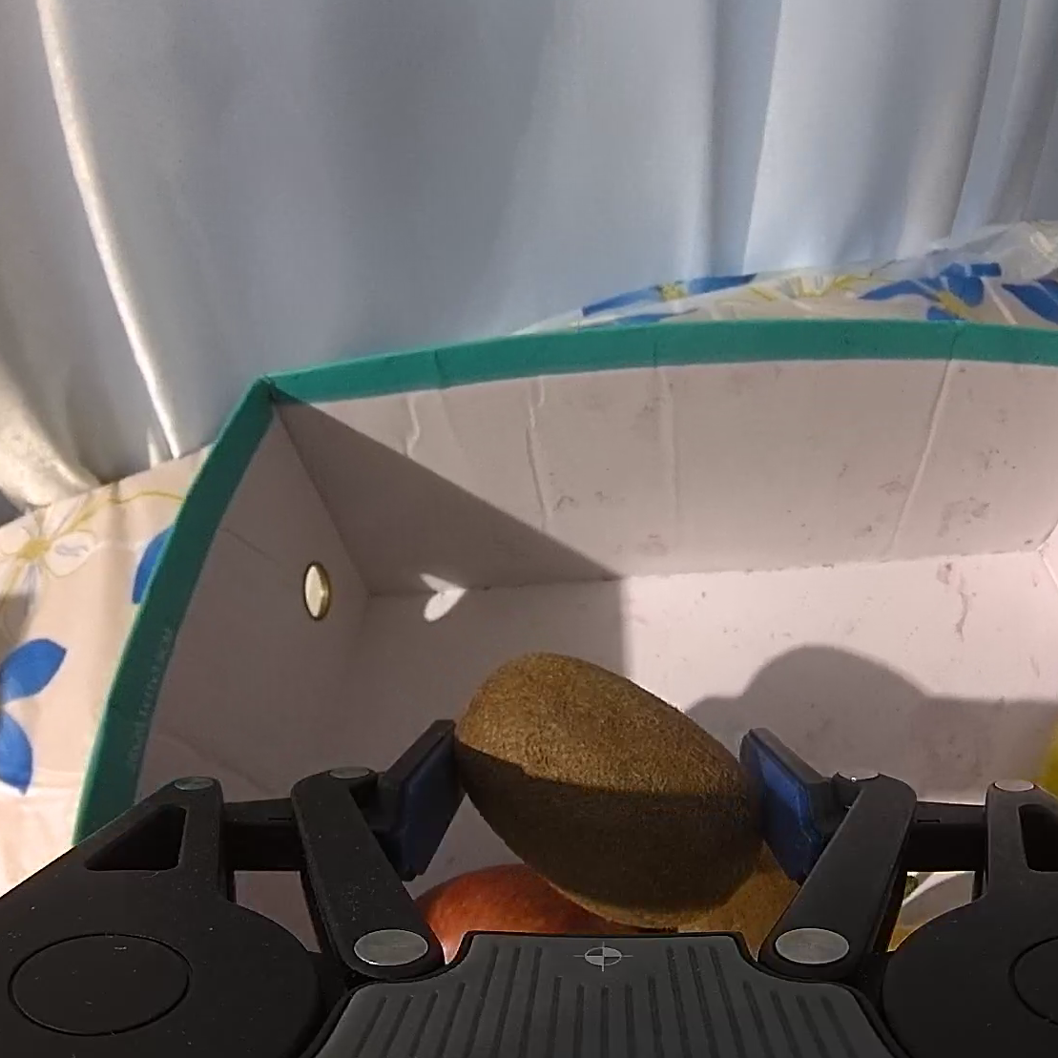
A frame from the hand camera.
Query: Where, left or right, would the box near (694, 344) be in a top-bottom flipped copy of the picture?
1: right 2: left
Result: 1: right
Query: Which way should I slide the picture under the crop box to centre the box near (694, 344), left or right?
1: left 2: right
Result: 1: left
